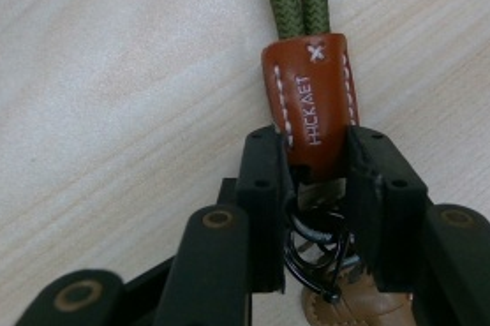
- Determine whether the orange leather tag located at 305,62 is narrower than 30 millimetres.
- yes
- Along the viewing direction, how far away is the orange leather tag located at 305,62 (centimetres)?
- 8.5 centimetres
